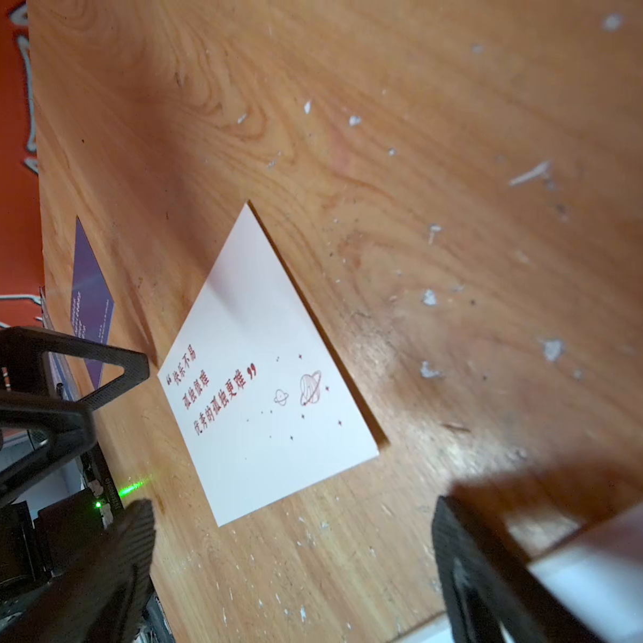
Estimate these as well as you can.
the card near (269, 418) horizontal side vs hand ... left
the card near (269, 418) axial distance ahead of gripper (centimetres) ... 5.6
